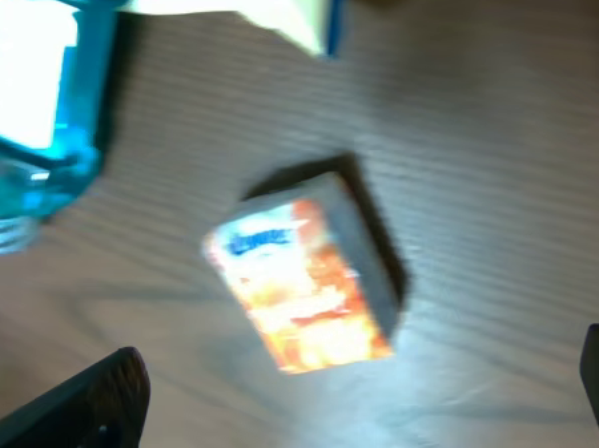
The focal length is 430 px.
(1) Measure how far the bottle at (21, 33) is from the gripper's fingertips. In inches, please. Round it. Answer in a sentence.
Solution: The straight-line distance between the gripper tips and the bottle at (21, 33) is 6 inches.
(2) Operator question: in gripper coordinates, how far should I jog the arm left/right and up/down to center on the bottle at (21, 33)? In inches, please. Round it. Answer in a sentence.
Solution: The alignment correction needed for the bottle at (21, 33) in gripper coordinates is 4 inches to the left and 3 inches up.
